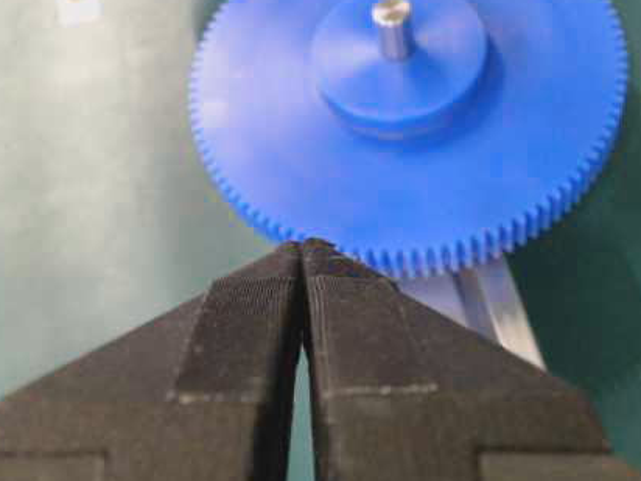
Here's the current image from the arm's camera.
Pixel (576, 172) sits 31.3 cm from the camera.
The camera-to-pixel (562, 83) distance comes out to 32.9 cm.
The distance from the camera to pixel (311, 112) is 34.0 cm.
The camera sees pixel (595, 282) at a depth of 35.1 cm.
